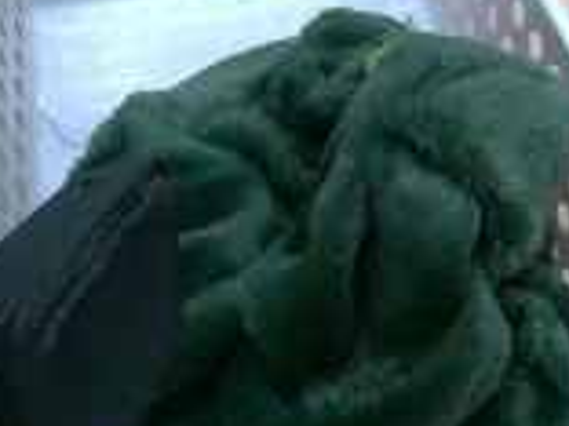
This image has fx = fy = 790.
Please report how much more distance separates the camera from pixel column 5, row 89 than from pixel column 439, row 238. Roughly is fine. That's about 10 centimeters.
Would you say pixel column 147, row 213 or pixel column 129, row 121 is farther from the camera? Pixel column 129, row 121 is the more distant one.
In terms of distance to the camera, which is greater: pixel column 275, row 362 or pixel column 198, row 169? Pixel column 198, row 169 is the more distant one.
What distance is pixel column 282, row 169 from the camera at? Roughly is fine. Roughly 21 centimeters.
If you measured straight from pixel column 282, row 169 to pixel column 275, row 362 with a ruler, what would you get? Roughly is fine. 6 centimeters or so.
